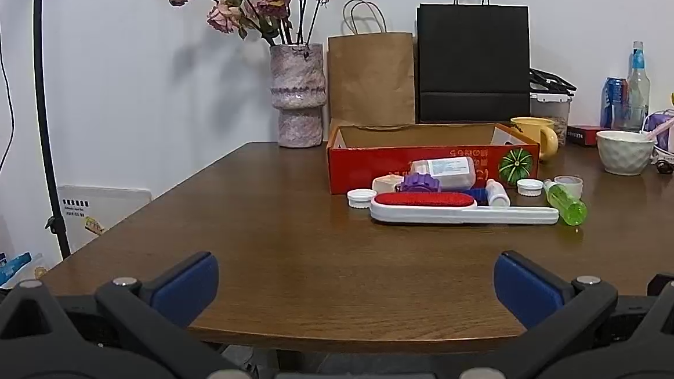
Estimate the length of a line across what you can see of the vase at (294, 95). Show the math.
Real size ≈ 12.7 cm
Edge pixels: (271, 96), (326, 95)
Size in the image = √((326 - 271)² + (96 - 95)²) = 55 px
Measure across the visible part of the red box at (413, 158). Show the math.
Real size ≈ 32.7 cm
Edge pixels: (328, 159), (538, 157)
Size in the image = √((538 - 328)² + (159 - 157)²) = 210 px
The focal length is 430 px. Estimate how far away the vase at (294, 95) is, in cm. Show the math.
Depth = focal length × real size / size in the image = 430 × 12.7 / 55 = 99.3 cm
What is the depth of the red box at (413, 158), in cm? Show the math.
Depth = focal length × real size / size in the image = 430 × 32.7 / 210 = 67.0 cm
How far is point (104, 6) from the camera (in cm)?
110.3
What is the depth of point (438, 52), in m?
0.936
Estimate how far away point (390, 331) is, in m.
0.313
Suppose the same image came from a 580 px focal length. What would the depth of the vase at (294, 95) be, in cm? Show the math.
Depth = focal length × real size / size in the image = 580 × 12.7 / 55 = 133.9 cm
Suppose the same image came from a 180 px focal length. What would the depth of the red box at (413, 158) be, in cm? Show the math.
Depth = focal length × real size / size in the image = 180 × 32.7 / 210 = 28.0 cm
